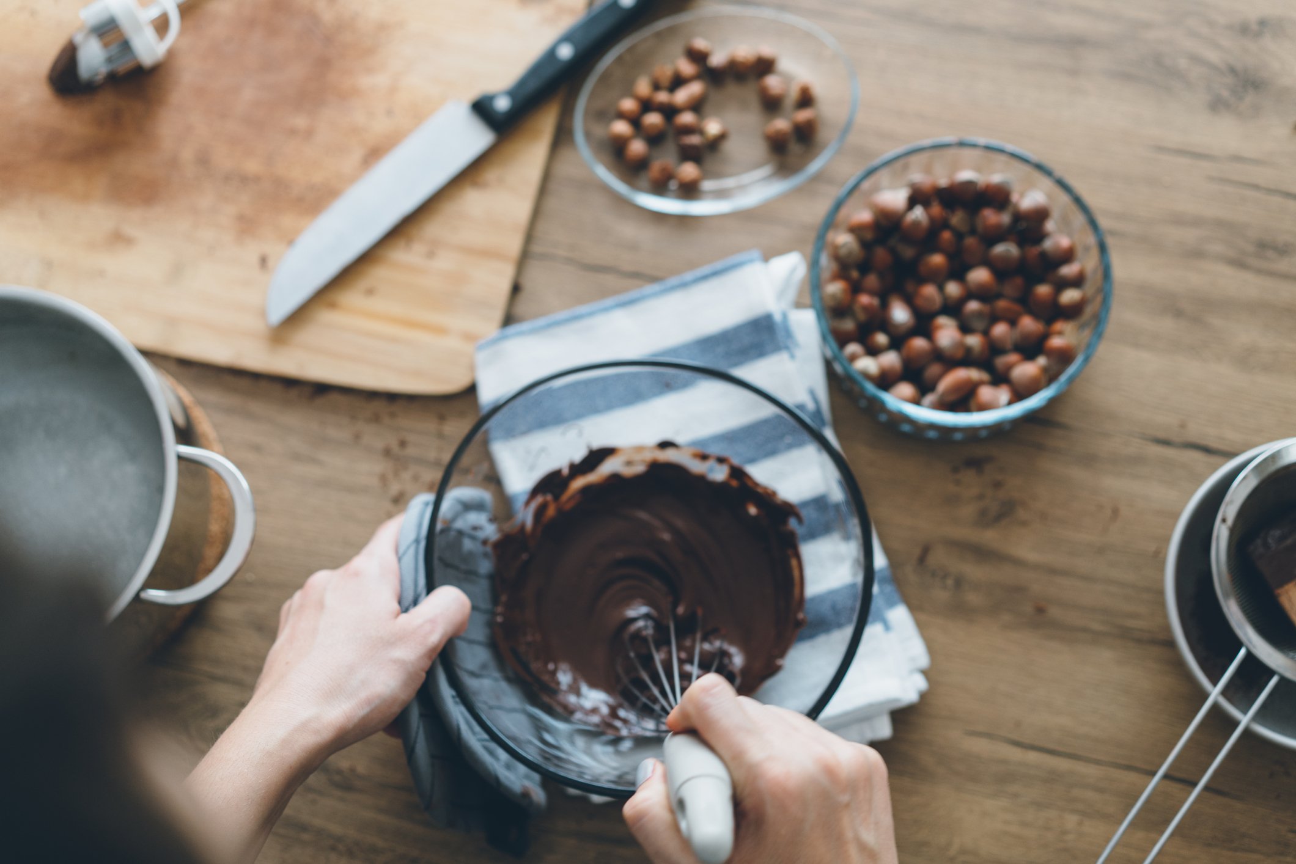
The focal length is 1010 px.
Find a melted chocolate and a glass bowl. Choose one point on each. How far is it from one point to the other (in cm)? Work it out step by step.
Melted chocolate: pixel (647, 580), depth ≈ 53.4 cm
Glass bowl: pixel (629, 423), depth ≈ 56.1 cm
Offset in the image plane ≈ 8.5 cm
Depth offset = 56.1 − 53.4 = 2.7 cm
Distance = √(offset in the image plane² + depth offset²) = √(8.5² + 2.7²) = 8.9 cm
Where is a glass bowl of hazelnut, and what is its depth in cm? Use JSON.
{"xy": [958, 288], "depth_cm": 56.5}
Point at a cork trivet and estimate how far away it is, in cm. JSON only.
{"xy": [183, 538], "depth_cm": 51.3}
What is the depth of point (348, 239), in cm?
59.4
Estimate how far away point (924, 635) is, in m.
0.567
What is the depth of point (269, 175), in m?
0.612
